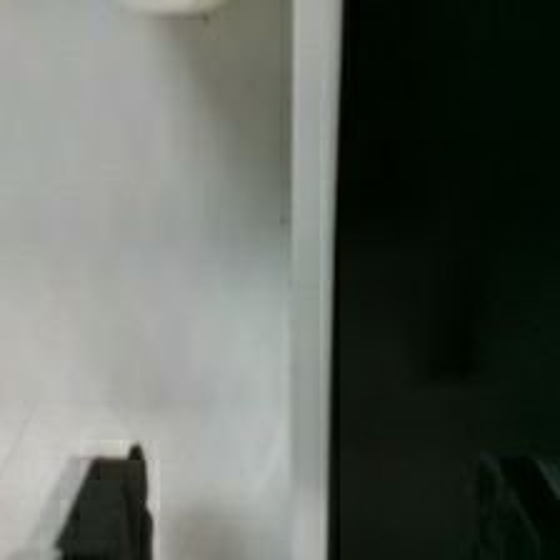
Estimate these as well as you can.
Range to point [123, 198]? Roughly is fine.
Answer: I'd say 4 in.
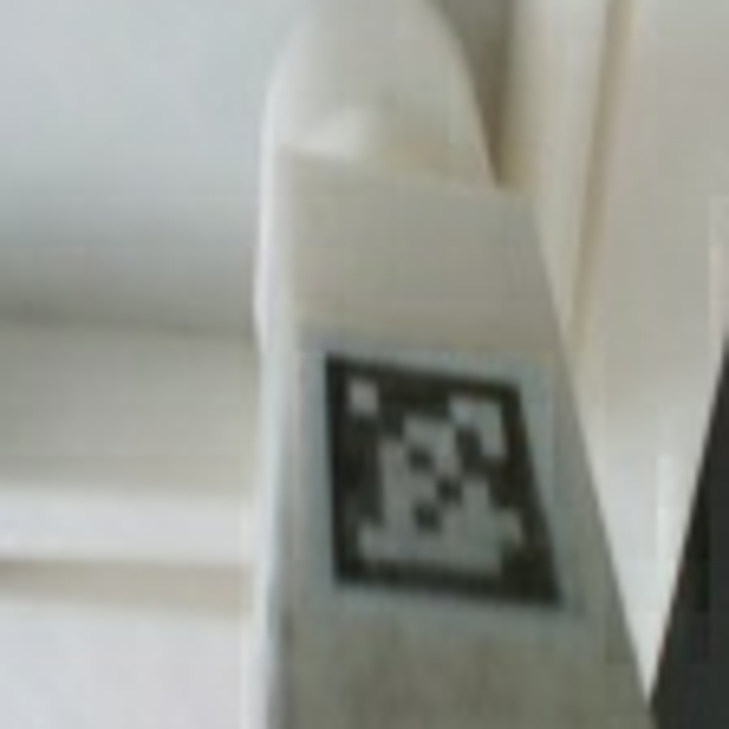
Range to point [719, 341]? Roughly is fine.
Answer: I'd say 5 in.
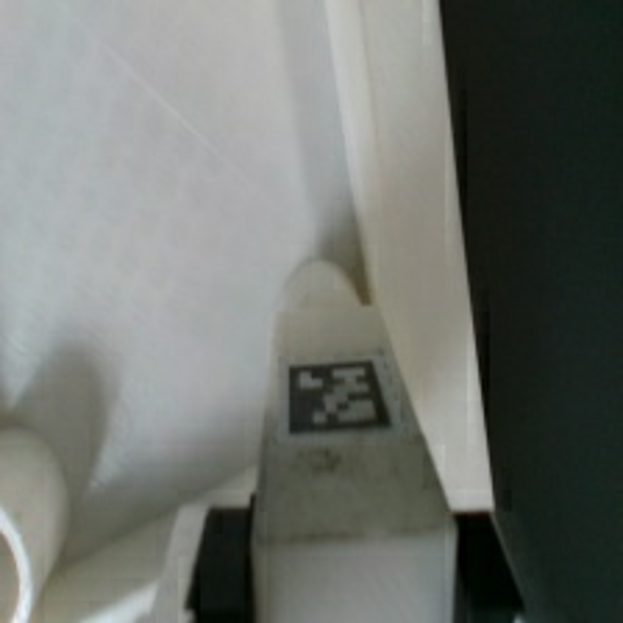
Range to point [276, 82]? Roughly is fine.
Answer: I'd say 6 in.
